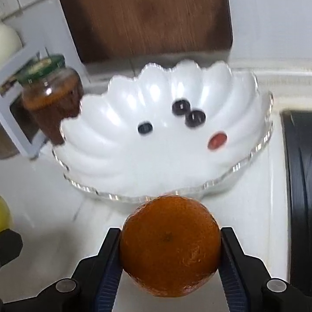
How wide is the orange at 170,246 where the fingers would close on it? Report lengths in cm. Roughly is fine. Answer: 4
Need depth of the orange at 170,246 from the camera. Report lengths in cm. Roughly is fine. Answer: 10
